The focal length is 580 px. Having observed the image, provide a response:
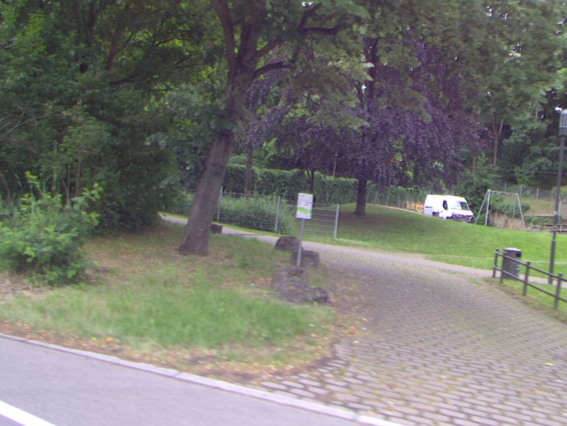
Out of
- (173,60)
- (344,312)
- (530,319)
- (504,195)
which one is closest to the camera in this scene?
(344,312)

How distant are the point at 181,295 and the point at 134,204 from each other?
6.72m

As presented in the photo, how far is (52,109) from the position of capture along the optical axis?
1208 centimetres

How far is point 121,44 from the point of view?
610 inches

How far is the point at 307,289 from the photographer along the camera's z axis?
8235 mm

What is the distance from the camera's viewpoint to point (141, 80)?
1592cm

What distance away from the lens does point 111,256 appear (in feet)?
34.5

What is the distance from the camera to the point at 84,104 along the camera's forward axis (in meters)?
12.6

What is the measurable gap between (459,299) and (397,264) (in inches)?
210

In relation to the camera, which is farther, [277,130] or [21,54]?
[277,130]

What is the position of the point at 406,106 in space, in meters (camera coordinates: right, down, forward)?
(2.93, -2.42, 13.61)

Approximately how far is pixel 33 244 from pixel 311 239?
1516 centimetres

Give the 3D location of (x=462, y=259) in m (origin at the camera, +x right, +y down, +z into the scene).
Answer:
(6.63, 1.64, 21.05)

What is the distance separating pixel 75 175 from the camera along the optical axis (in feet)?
41.0

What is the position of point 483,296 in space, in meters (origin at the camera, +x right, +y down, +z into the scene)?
(4.22, 1.69, 11.96)

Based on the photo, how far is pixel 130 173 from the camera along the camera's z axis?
44.6 ft

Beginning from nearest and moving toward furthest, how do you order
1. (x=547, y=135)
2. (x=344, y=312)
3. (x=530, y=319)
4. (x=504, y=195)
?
1. (x=344, y=312)
2. (x=530, y=319)
3. (x=504, y=195)
4. (x=547, y=135)

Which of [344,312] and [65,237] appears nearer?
[65,237]

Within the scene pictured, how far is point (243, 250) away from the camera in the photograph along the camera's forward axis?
14158mm

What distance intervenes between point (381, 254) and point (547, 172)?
4166 centimetres

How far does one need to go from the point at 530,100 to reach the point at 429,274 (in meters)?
6.26

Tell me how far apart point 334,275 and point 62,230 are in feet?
20.8

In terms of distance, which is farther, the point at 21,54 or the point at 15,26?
the point at 15,26
